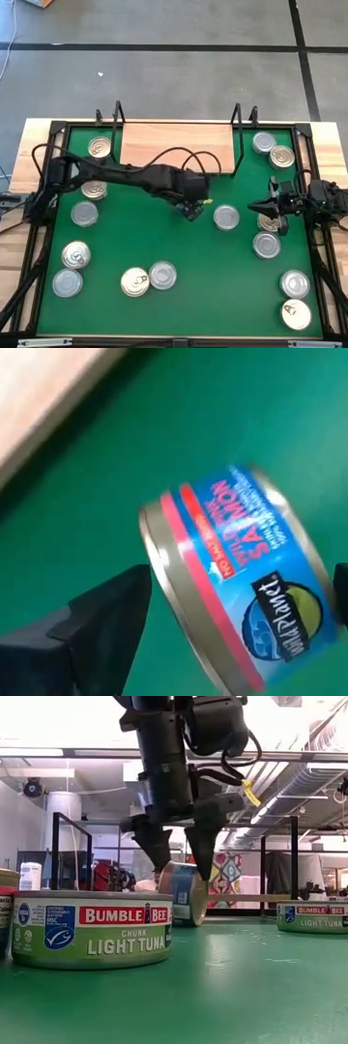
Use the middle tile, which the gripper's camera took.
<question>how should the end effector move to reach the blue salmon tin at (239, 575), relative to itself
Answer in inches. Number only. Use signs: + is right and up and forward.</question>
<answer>-0.2, 0.6, -0.9</answer>
